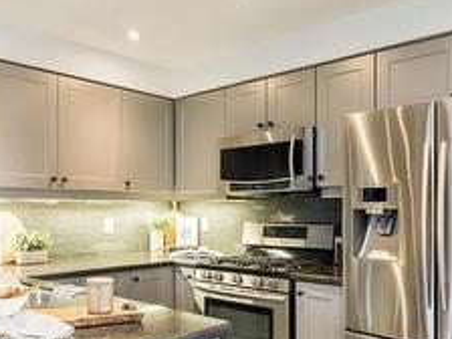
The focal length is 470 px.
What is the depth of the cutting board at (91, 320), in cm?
150.1
